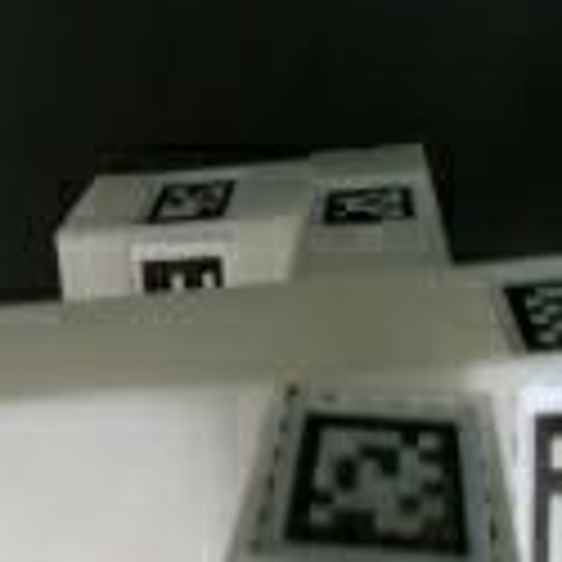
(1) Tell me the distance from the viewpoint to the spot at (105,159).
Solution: 20.4 cm
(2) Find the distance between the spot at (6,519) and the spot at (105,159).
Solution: 10.1 cm
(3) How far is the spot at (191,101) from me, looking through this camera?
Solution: 19.9 cm
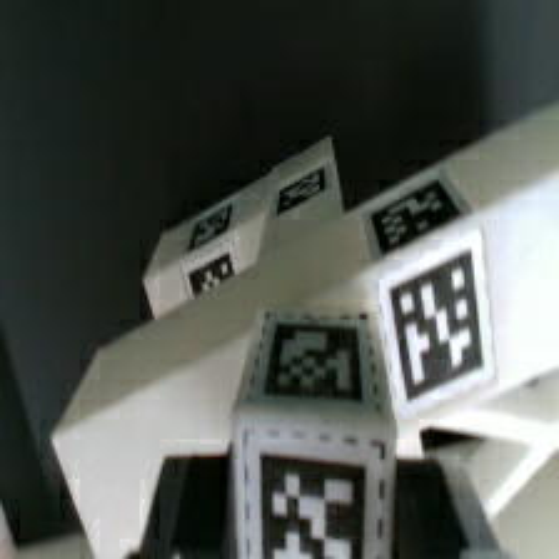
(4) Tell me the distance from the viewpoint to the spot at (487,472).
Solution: 12.5 cm
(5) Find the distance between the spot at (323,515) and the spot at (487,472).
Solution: 8.0 cm
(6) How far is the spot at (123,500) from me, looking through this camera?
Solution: 11.8 cm
